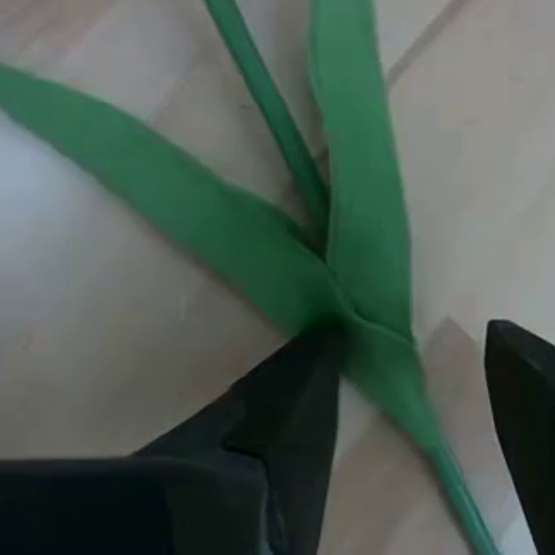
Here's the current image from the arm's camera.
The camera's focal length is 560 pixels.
State the gripper-frame displacement from the fingertips to the stem located at (398, 387). Measure in millimeters.
left by 3 / down by 6 / back by 5
